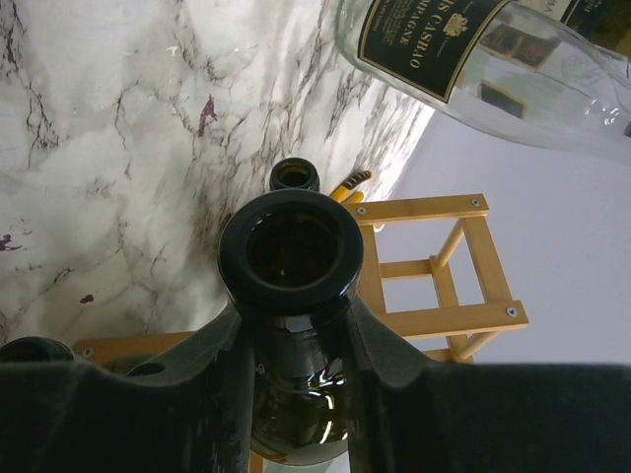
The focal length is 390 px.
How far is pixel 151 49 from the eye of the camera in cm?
19.4

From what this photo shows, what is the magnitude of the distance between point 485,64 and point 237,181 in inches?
7.88

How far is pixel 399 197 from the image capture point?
74.6cm

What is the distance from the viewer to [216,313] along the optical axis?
1.425 feet

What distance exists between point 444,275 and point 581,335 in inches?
15.03

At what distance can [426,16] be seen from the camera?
10.07 inches

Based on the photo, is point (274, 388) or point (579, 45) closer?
point (274, 388)

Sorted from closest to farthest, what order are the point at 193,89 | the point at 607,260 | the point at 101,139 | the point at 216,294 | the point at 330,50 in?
the point at 101,139
the point at 193,89
the point at 330,50
the point at 216,294
the point at 607,260

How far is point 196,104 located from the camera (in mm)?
238

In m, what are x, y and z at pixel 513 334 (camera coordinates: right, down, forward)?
(0.357, 0.175, 0.703)

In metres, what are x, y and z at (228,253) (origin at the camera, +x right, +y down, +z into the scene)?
(-0.022, 0.004, 0.095)

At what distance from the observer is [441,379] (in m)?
0.03

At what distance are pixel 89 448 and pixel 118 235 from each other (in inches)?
9.53

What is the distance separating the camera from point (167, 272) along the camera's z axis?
1.034ft

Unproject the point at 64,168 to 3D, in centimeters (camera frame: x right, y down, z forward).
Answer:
(-13.0, -3.6, 19.5)

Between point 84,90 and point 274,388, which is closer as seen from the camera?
point 274,388

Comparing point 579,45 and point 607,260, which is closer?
point 579,45

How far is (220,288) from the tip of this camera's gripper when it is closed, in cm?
27.6

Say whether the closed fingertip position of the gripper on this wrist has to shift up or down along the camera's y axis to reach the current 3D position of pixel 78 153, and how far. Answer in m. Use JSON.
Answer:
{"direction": "up", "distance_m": 0.064}

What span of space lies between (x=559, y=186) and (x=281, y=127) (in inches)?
19.43

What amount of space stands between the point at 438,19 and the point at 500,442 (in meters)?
0.28

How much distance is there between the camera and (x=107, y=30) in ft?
0.56

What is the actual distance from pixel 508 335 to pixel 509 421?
0.78 meters

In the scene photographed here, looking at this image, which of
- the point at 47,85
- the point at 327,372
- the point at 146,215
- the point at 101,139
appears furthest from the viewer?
the point at 146,215

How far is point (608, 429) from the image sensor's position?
3.0 centimetres

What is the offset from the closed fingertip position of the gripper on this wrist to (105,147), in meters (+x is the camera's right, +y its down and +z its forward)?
(-0.109, -0.069, 0.056)

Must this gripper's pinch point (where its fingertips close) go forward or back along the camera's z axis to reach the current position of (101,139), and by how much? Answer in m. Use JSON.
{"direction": "forward", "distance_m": 0.052}
